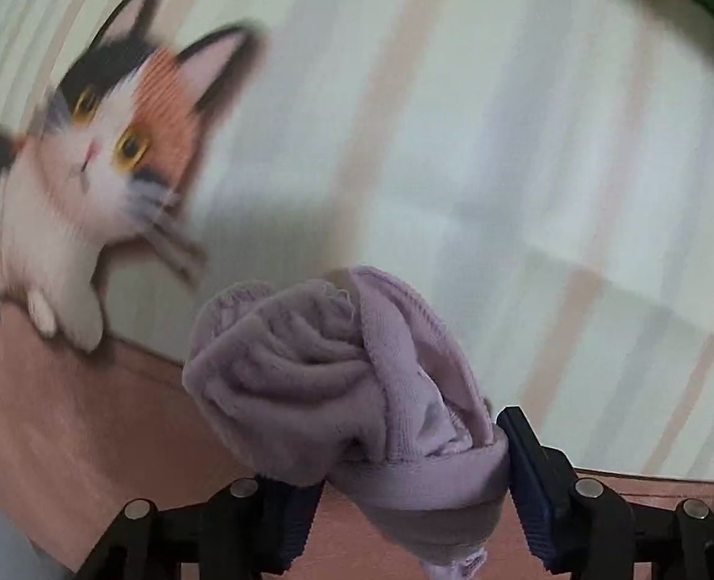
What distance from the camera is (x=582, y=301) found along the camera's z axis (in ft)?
0.365

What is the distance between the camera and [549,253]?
11.1 centimetres

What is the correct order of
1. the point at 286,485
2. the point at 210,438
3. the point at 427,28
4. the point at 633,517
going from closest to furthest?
the point at 633,517, the point at 286,485, the point at 427,28, the point at 210,438

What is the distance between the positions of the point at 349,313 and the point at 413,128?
2.49 inches

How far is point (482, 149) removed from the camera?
0.108m

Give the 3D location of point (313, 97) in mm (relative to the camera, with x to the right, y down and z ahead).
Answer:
(-16, -61, 110)

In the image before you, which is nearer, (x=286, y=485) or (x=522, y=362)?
(x=286, y=485)

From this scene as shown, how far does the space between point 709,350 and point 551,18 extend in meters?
0.151

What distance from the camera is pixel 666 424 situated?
0.374 feet

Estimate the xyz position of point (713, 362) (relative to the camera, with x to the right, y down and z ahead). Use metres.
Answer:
(0.153, 0.029, 0.108)

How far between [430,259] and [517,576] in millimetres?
153

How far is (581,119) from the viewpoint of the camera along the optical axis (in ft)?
0.339

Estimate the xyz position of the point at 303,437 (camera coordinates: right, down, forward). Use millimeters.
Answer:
(-12, 30, 75)

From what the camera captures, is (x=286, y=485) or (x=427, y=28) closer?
(x=286, y=485)

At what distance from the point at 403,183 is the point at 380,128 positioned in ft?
0.064

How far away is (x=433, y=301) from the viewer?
11.5 centimetres

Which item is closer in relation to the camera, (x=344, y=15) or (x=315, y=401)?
(x=315, y=401)

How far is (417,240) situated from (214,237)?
0.065m

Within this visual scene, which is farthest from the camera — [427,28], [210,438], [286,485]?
[210,438]

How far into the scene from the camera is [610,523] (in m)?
0.052

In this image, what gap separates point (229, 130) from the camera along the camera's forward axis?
11.3 centimetres

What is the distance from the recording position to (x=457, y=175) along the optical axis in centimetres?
11.0

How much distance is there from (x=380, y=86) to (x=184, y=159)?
0.225ft
